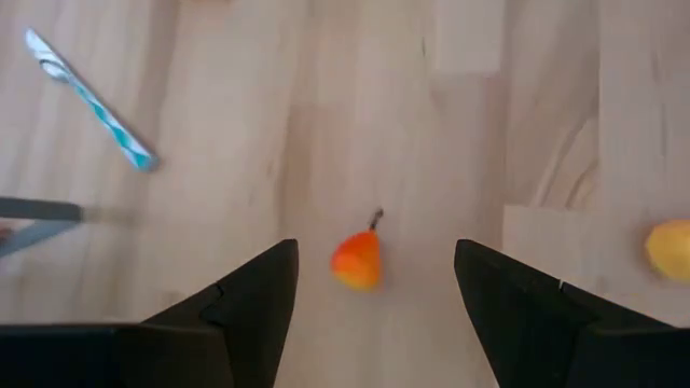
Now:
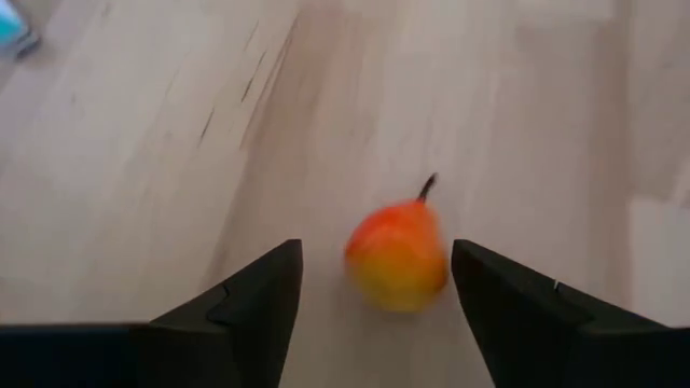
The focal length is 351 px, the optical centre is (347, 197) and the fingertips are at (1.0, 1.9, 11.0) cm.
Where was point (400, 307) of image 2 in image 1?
[361, 292]
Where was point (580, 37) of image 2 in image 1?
[476, 88]
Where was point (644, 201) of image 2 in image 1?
[512, 207]
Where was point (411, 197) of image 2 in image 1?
[366, 228]
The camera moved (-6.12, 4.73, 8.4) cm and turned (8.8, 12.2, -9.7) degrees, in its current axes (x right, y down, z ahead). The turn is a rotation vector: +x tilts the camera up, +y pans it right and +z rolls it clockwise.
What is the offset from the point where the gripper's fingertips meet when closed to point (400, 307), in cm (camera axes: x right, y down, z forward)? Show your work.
In image 1: (361, 292)
Lens distortion: small
With the camera's turn undone = (361, 292) rotated by (-8.8, -12.2, 9.7) degrees = (262, 350)
Shift in x = 262 - 400 = -138 px
Pixels from centre = 262 - 347 = -85 px
Depth = (focal length * move right - pixels from centre * move ahead) / shift = (351 * (-6.12) - (-85) * 8.4) / (-138) = (-2148.12 - (-714)) / (-138) = -1434.12 / (-138) = 10.4 cm
Right of the camera = (x - centre x) * depth / focal length = (400 - 347) * 10.4 / 351 = 1.6 cm
Down from the camera = (y - centre y) * depth / focal length = (307 - 197) * 10.4 / 351 = 3.3 cm
From the fingertips = (right, down, depth) - fingertips = (1.6, 3.3, 10.4) - (1.0, 1.9, 11.0) = (0.6, 1.4, -0.6) cm
If I closed now, would that point be between the fingertips? maybe
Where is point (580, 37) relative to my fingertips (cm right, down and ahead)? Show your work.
In image 1: (476, 88)
Lens distortion: small
With the camera's turn undone = (476, 88) rotated by (-8.8, -12.2, 9.7) degrees = (404, 164)
Shift in x = 404 - 580 = -176 px
Pixels from centre = 404 - 347 = 57 px
Depth = (focal length * move right - pixels from centre * move ahead) / shift = (351 * (-6.12) - 57 * 8.4) / (-176) = (-2148.12 - 478.8) / (-176) = -2626.92 / (-176) = 14.9 cm
Right of the camera: about 10.0 cm
Down from the camera: about -6.9 cm
From the fingertips = (right, down, depth) - fingertips = (10.0, -6.9, 14.9) - (1.0, 1.9, 11.0) = (9.0, -8.8, 3.9) cm
If I closed now, would that point be between the fingertips? no
